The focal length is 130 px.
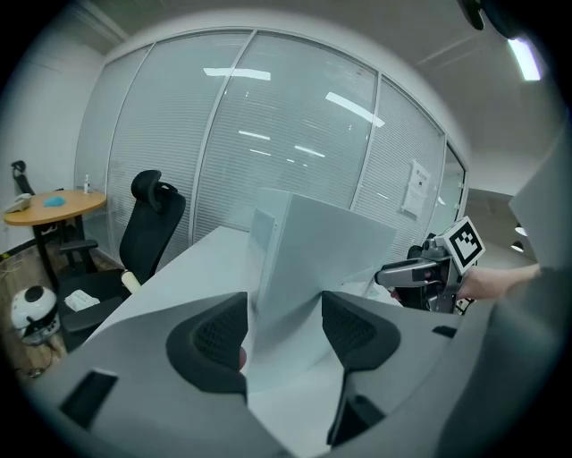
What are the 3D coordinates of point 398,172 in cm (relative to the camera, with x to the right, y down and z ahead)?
(99.0, -49.2, 95.3)

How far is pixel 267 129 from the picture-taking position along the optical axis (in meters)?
0.776

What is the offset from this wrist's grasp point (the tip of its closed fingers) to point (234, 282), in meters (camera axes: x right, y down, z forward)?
(-0.191, 0.140, 0.332)

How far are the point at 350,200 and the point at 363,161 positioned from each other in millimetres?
324

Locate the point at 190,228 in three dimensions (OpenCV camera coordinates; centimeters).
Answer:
(-71.5, 0.7, 89.3)

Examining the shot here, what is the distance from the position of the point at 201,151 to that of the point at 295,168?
648 mm

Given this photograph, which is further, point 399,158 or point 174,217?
point 399,158

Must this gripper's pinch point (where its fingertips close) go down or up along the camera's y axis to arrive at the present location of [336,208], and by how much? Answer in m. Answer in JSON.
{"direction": "up", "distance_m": 0.065}

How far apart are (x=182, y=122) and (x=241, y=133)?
0.472 metres

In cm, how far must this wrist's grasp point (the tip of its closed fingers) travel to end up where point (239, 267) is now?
48.4

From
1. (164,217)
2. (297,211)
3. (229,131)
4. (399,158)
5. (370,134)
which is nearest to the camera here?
(297,211)

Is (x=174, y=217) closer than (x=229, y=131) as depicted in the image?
Yes

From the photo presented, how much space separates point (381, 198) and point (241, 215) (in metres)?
1.133

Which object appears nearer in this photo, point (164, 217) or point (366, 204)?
point (164, 217)

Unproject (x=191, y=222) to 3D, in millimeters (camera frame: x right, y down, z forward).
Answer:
(-697, -39, 881)

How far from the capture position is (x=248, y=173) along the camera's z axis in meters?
0.847

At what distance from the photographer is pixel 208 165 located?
798 millimetres

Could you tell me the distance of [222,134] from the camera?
0.750 metres

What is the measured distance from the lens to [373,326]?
4.8cm

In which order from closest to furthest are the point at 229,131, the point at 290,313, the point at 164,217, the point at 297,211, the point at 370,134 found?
the point at 297,211, the point at 290,313, the point at 164,217, the point at 229,131, the point at 370,134

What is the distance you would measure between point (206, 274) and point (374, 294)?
72.0cm

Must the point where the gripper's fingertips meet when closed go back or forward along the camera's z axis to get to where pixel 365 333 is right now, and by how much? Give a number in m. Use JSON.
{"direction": "back", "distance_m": 0.059}

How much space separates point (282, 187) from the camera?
897 millimetres

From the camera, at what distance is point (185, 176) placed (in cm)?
79.3

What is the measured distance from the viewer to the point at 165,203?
522 millimetres

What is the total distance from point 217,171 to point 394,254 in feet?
5.844

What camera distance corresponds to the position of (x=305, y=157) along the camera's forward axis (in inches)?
33.72
